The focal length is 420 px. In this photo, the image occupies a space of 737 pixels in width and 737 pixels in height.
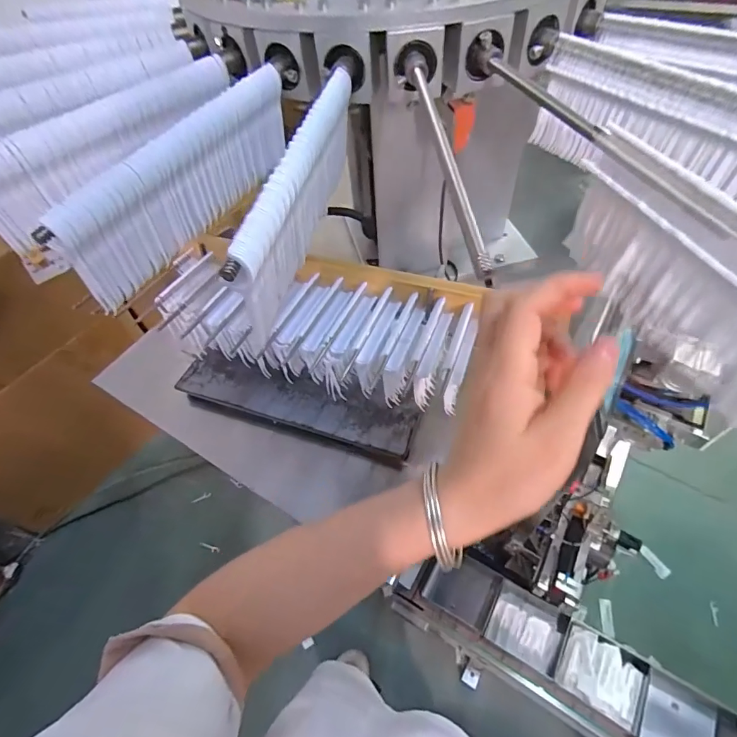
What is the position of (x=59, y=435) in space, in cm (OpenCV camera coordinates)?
(-97.0, 20.9, 131.5)

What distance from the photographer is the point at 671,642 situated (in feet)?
3.884

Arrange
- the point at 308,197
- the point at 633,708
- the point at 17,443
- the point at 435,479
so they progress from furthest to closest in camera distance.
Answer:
the point at 17,443, the point at 633,708, the point at 308,197, the point at 435,479

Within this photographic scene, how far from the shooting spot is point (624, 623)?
1254 millimetres

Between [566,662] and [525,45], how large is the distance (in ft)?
3.414

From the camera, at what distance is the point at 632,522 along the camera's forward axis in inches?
51.13

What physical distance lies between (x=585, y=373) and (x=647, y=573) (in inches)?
55.91

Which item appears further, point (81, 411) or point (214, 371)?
point (81, 411)

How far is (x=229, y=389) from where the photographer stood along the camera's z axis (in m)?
0.510

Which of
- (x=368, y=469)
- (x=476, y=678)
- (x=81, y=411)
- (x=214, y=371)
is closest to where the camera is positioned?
(x=368, y=469)

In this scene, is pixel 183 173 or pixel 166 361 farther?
pixel 166 361

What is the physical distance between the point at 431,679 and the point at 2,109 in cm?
136.2

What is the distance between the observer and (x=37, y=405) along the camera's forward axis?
3.896ft

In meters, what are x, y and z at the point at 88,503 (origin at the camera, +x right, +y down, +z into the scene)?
(-0.954, 0.462, 1.429)

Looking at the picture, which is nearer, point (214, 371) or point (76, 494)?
point (214, 371)

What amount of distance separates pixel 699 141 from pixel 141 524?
5.507 feet

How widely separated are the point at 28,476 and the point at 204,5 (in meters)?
1.479

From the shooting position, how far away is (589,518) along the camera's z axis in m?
0.933

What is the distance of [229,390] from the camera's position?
1.671 feet

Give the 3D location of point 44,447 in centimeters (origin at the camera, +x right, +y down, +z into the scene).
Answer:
(-99.5, 24.1, 128.6)

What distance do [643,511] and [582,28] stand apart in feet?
4.468

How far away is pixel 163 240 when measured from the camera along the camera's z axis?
282 mm

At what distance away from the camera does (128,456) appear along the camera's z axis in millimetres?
1540
